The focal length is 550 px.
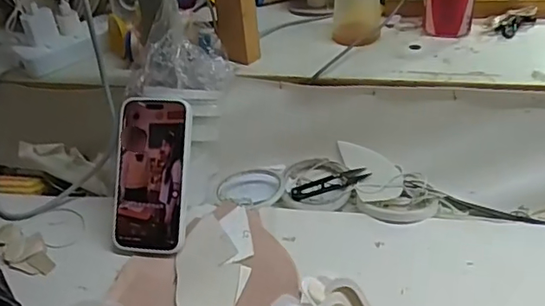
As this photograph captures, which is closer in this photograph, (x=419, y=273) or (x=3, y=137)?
(x=419, y=273)

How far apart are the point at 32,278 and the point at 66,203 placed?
0.122m

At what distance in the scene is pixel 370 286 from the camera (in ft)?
1.779

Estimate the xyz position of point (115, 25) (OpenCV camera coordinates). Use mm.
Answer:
(-231, -188, 816)

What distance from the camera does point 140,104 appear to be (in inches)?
24.28

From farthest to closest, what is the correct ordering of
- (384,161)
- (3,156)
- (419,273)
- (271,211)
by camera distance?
(3,156)
(384,161)
(271,211)
(419,273)

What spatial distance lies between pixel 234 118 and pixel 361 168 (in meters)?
0.175

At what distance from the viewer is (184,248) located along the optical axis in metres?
0.597

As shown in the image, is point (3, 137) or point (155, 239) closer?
point (155, 239)

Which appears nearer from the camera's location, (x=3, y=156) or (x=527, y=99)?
(x=527, y=99)

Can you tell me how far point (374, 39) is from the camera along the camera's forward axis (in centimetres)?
76.5

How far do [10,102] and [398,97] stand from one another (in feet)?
1.854

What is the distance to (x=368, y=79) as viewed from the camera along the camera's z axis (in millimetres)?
682

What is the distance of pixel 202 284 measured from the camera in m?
0.552

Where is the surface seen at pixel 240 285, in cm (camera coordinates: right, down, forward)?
(-3.1, 12.8, 53.6)

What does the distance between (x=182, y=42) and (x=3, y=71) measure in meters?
0.362

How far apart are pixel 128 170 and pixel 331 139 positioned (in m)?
0.259

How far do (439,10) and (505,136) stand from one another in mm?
202

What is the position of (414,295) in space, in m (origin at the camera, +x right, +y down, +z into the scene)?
(0.137, 0.137, 0.534)

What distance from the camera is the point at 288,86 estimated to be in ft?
2.346

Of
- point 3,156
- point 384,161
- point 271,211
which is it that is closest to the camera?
point 271,211

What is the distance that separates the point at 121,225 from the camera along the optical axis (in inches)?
24.15

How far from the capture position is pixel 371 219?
0.623m
